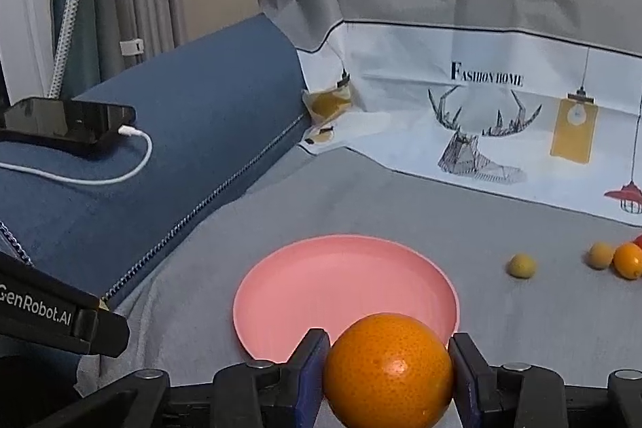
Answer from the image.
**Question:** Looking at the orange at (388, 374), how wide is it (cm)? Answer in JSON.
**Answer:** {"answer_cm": 3.2}

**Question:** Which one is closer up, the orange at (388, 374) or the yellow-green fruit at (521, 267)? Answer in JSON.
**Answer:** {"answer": "orange"}

